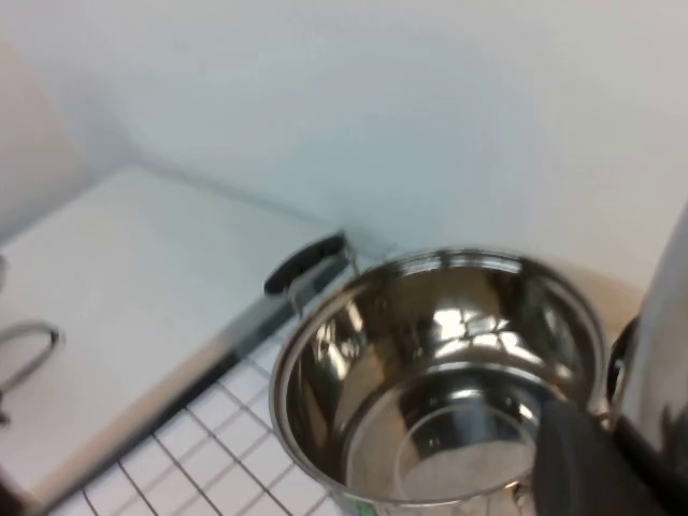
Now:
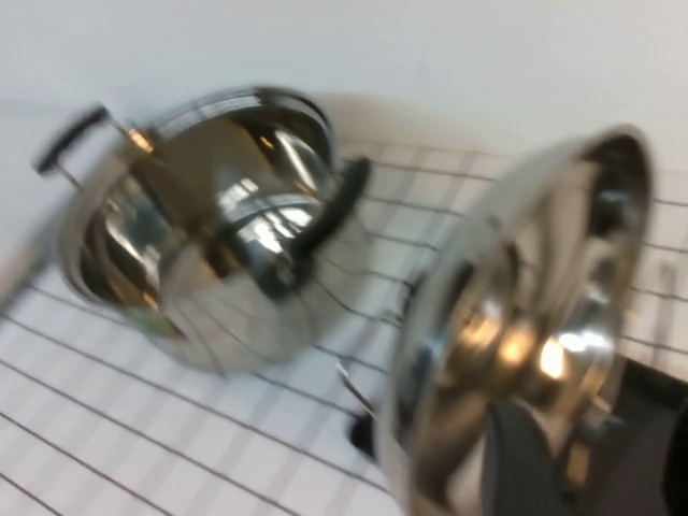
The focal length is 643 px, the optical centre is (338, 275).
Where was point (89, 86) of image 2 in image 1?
[319, 198]
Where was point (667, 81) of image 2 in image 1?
out of view
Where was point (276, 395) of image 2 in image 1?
out of view
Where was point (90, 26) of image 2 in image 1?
[342, 150]
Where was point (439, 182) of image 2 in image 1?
out of view
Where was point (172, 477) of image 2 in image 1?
out of view
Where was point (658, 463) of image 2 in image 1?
out of view
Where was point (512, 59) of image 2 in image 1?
out of view
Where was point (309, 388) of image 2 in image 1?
out of view
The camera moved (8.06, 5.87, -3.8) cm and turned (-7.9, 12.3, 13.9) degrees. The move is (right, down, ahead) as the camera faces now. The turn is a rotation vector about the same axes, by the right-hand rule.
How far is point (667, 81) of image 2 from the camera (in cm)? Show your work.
Match in image 1: out of view, so can't triangulate
Depth ~ 45.5 cm
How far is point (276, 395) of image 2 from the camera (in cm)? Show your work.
Match in image 1: out of view, so can't triangulate
Depth ~ 50.9 cm
